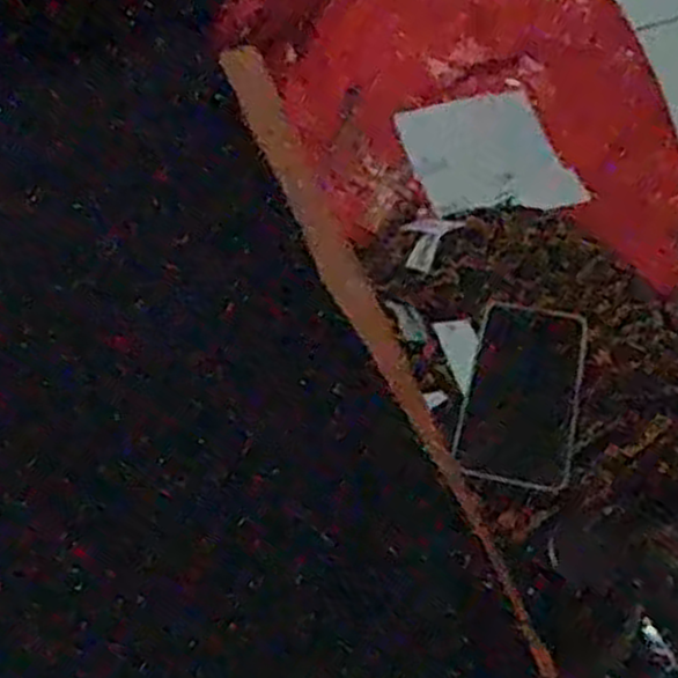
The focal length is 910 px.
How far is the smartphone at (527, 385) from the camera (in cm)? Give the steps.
Opposite edges: (537, 308), (506, 483)
Physical size across the line of sight ≈ 12.4 cm
Apparent size = √((537 - 506)² + (483 - 308)²) = 178 px
Depth = focal length · physical size / apparent size = 910 · 12.4 / 178 = 63.4 cm
